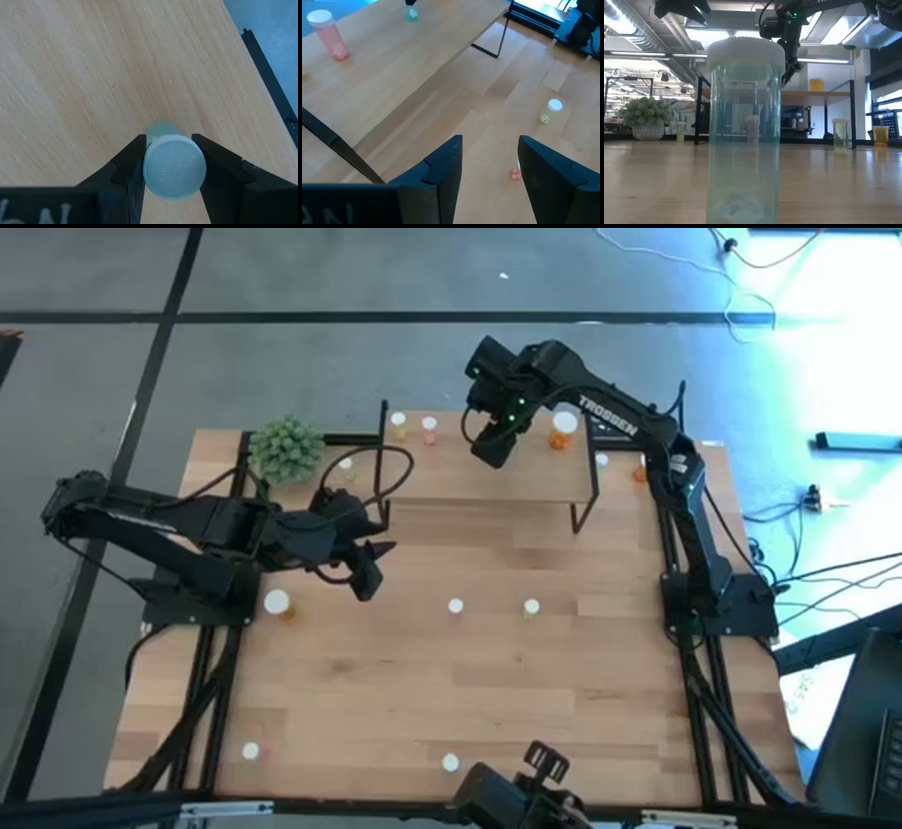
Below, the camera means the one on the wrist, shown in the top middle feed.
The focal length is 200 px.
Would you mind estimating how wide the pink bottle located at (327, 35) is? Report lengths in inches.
Maybe 1.0 inches.

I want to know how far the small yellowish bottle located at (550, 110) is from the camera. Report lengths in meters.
Roughly 0.405 meters.

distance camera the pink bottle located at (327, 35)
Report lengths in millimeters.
Somewhere near 252 millimeters.

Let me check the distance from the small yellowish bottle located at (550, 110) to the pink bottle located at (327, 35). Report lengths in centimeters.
Roughly 38.2 centimeters in a straight line.

